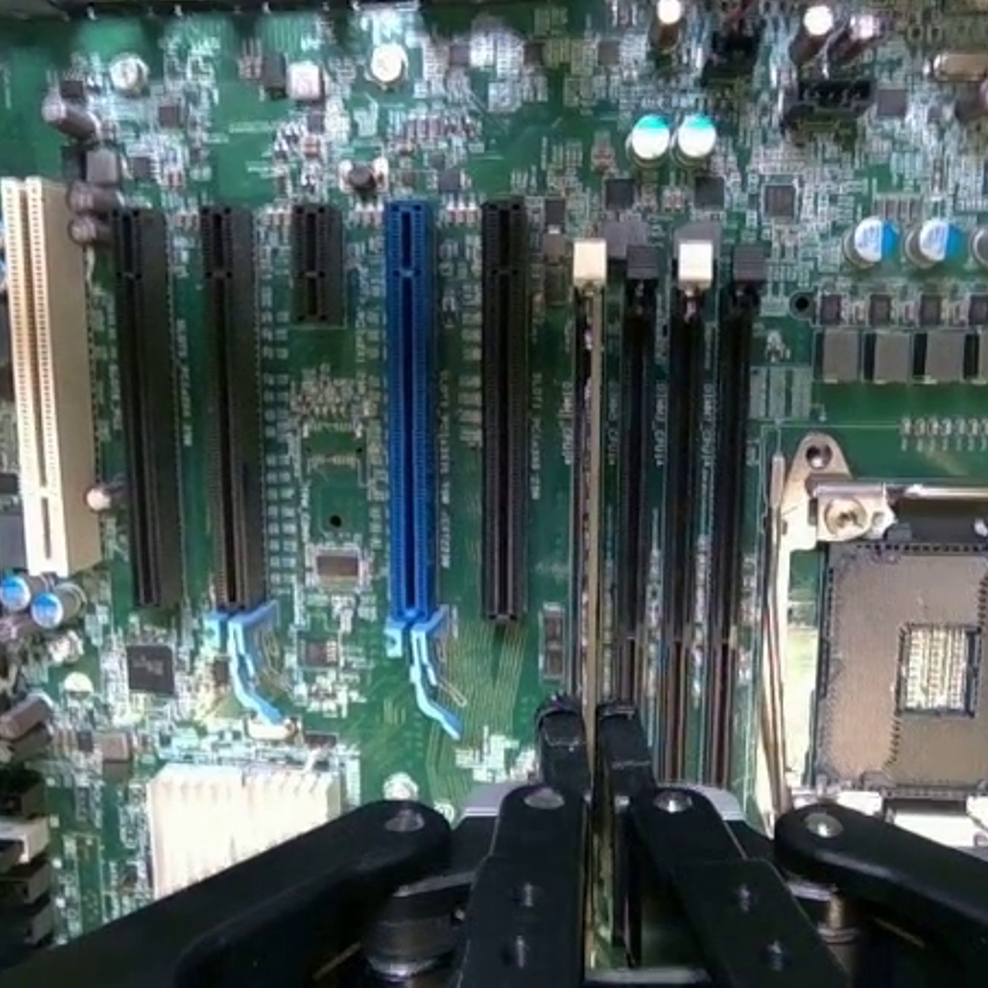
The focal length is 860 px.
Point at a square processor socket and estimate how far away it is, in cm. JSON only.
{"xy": [941, 633], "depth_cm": 18.6}
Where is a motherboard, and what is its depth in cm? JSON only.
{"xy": [670, 334], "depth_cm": 18.2}
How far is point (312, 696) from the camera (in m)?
0.204
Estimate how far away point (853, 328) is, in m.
0.181
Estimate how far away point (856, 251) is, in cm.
17.2
